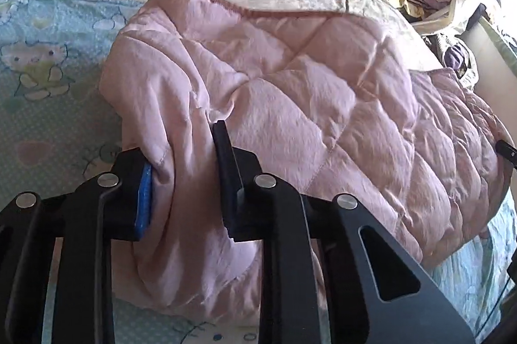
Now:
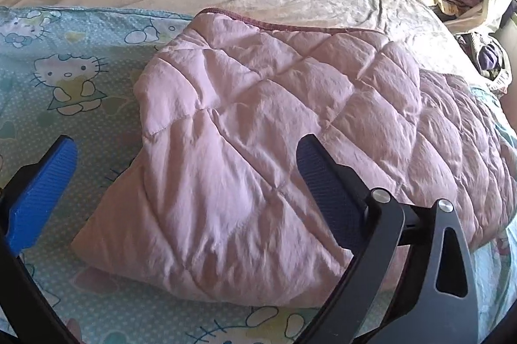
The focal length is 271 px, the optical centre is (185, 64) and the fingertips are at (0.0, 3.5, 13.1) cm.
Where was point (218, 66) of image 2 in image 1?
[200, 58]
